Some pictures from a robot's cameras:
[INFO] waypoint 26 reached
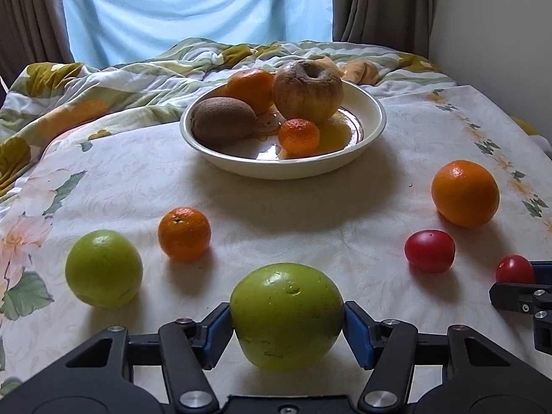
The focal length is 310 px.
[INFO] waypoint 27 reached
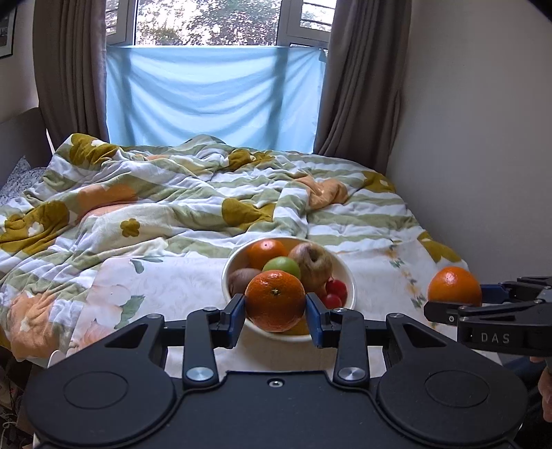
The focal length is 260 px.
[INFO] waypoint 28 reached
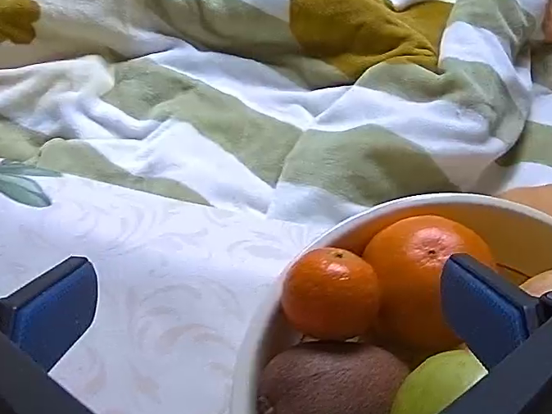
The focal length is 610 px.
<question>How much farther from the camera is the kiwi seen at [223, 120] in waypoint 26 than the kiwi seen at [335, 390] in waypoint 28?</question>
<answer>6.7 cm</answer>
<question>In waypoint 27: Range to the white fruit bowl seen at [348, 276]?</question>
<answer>38.7 cm</answer>
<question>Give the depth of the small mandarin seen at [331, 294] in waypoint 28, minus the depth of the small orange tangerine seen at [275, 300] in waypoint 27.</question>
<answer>8.5 cm</answer>
